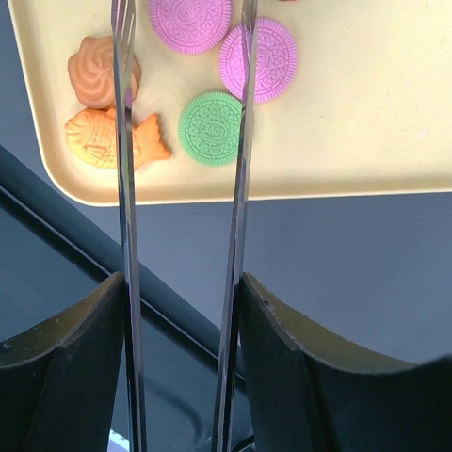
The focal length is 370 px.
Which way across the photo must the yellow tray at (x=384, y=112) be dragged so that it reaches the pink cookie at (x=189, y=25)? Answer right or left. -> left
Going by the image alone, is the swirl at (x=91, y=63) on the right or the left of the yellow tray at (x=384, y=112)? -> left
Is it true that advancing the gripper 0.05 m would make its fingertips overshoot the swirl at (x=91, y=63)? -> no
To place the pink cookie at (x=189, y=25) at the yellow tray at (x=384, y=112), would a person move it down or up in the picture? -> down
